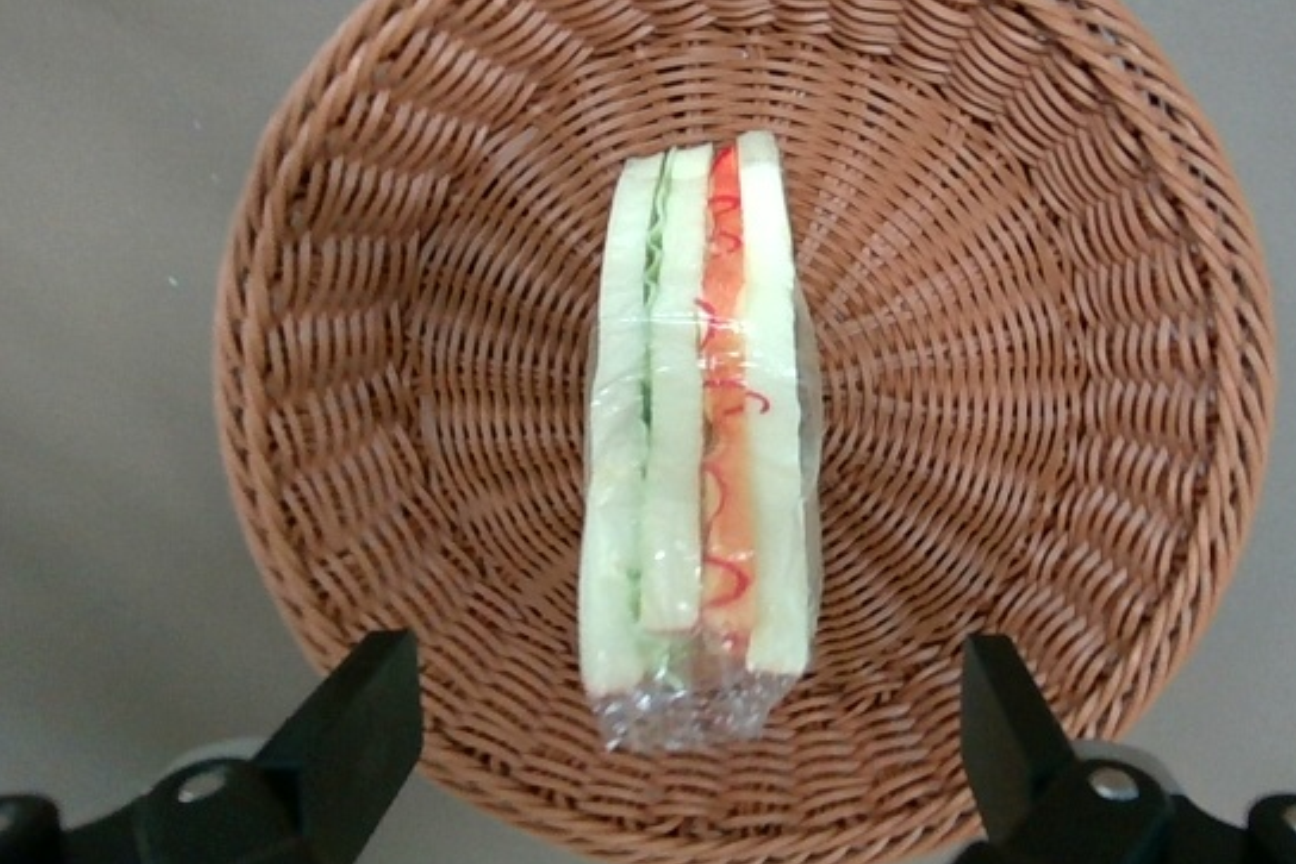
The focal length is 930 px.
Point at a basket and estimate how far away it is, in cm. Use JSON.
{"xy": [1044, 362], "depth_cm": 29.0}
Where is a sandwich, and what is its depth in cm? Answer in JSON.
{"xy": [703, 424], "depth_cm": 21.2}
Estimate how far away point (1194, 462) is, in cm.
25.8
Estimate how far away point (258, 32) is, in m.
0.29
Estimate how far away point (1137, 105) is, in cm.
23.3
